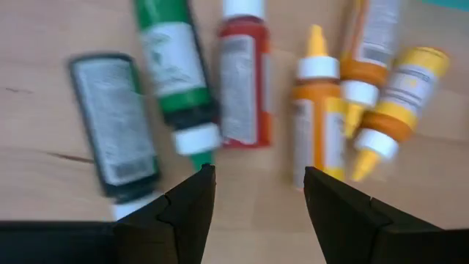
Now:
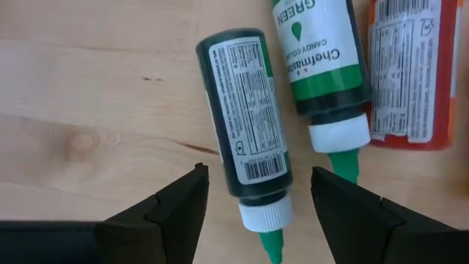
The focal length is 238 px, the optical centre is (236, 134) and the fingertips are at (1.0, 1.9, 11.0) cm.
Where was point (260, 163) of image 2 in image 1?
[128, 166]
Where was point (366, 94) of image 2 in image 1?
[212, 108]
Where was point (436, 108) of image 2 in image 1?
[257, 119]
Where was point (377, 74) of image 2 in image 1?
[221, 94]
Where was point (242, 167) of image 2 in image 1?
[111, 170]
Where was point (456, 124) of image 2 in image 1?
[276, 132]
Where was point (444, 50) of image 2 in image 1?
[258, 80]
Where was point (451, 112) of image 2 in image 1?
[268, 123]
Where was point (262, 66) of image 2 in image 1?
[127, 84]
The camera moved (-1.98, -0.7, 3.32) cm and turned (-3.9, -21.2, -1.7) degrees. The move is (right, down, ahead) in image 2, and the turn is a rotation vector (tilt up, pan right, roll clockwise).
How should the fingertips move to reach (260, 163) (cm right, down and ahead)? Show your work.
Same point in image 1: (128, 166)
Lens distortion: small
Corrected for the turn = (128, 166) rotated by (3.9, 21.2, 1.7) degrees = (222, 146)
Shift in x = 222 - 260 = -38 px
Pixels from centre = 222 - 236 = -14 px
Depth = (focal length × move right - pixels from centre × move ahead) / shift = (238 × (-1.98) - (-14) × 3.32) / (-38) = (-471.24 - (-46.48)) / (-38) = -424.76 / (-38) = 11.2 cm
Right of the camera = (x - centre x) × depth / focal length = (260 - 236) × 11.2 / 238 = 1.1 cm
Down from the camera = (y - centre y) × depth / focal length = (163 - 134) × 11.2 / 238 = 1.4 cm
From the fingertips = (right, down, depth) - fingertips = (1.1, 1.4, 11.2) - (1.0, 1.9, 11.0) = (0.1, -0.5, 0.2) cm
Between the fingers? yes
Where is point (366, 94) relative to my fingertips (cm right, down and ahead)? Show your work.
Same point in image 1: (212, 108)
Lens distortion: small
Corrected for the turn = (212, 108) rotated by (3.9, 21.2, 1.7) degrees = (303, 91)
Shift in x = 303 - 366 = -63 px
Pixels from centre = 303 - 236 = 67 px
Depth = (focal length × move right - pixels from centre × move ahead) / shift = (238 × (-1.98) - 67 × 3.32) / (-63) = (-471.24 - 222.44) / (-63) = -693.68 / (-63) = 11.0 cm
Right of the camera = (x - centre x) × depth / focal length = (366 - 236) × 11.0 / 238 = 6.0 cm
Down from the camera = (y - centre y) × depth / focal length = (94 - 134) × 11.0 / 238 = -1.8 cm
From the fingertips = (right, down, depth) - fingertips = (6.0, -1.8, 11.0) - (1.0, 1.9, 11.0) = (5.0, -3.7, 0.0) cm
Between the fingers? no
